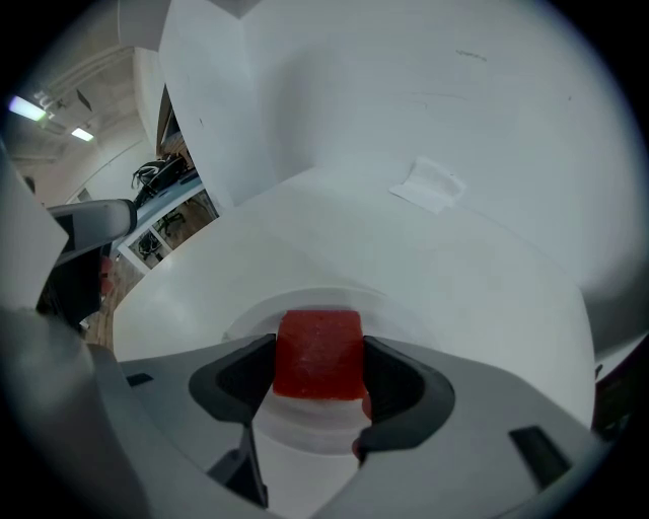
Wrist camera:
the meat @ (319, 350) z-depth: 9 centimetres
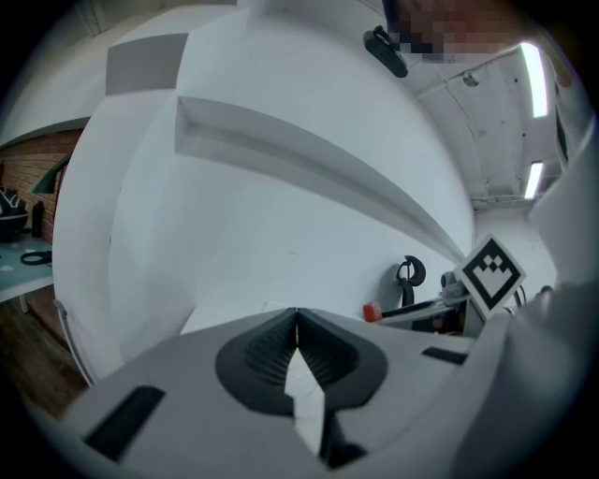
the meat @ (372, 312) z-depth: 16 centimetres
